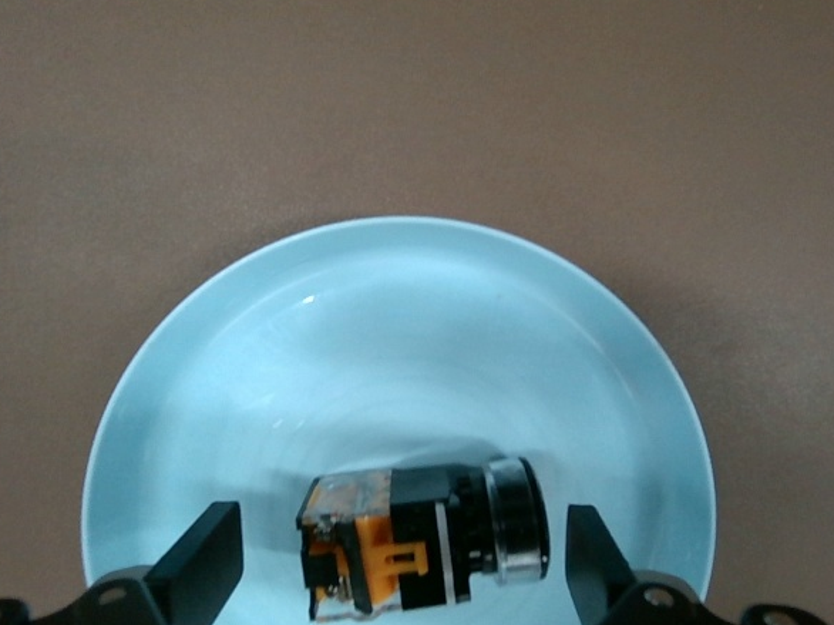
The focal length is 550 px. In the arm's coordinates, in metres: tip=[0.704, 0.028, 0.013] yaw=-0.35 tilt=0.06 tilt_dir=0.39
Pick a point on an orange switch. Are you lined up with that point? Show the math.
Orange switch: at (419, 548)
Spot straight below the gripper: (403, 535)
Gap right in the picture: about 0.004 m
Gap up in the picture: about 0.003 m
Picture right, in the arm's axes = (cos(yaw), sin(yaw)) = (cos(-0.35), sin(-0.35)) = (0.939, -0.343)
Picture up, in the arm's axes = (-sin(yaw), cos(yaw)) = (0.343, 0.939)
Move = gap right * picture right + gap up * picture up = 0.004 * (0.939, -0.343) + 0.003 * (0.343, 0.939) = (0.005, 0.001) m
New position = tip + move = (0.704, 0.028) + (0.005, 0.001) = (0.709, 0.029) m
Distance to move = sqrt(0.005^2 + 0.001^2) = 0.005 m
Lined up (within 0.02 m)? 0.005 < 0.02, so yes
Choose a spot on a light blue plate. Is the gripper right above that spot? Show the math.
Light blue plate: at (392, 321)
Spot straight below the gripper: (403, 535)
Gap right in the picture: about -0.003 m
Gap up in the picture: about 0.063 m
Picture right, in the arm's axes = (cos(yaw), sin(yaw)) = (cos(-0.35), sin(-0.35)) = (0.939, -0.343)
Picture up, in the arm's axes = (-sin(yaw), cos(yaw)) = (0.343, 0.939)
Move = gap right * picture right + gap up * picture up = -0.003 * (0.939, -0.343) + 0.063 * (0.343, 0.939) = (0.019, 0.060) m
New position = tip + move = (0.704, 0.028) + (0.019, 0.060) = (0.723, 0.088) m
Distance to move = sqrt(0.019^2 + 0.060^2) = 0.063 m
Lined up (within 0.02 m)? 0.063 >= 0.02, so no
